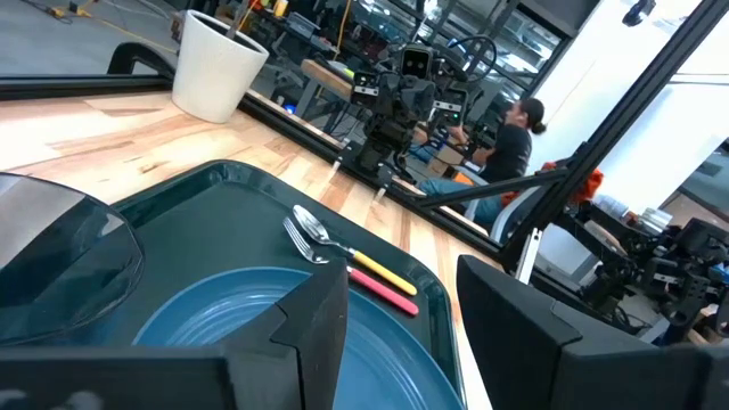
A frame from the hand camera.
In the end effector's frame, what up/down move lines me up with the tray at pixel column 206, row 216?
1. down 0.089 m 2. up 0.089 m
1
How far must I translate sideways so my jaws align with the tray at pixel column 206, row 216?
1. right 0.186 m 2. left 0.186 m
2
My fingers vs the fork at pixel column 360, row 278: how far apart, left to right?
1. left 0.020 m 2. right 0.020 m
1
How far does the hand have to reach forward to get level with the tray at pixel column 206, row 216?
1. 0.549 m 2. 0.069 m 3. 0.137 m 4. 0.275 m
4
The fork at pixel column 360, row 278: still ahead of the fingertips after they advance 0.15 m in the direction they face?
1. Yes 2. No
1
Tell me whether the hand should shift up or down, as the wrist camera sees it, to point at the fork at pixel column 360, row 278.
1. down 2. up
1
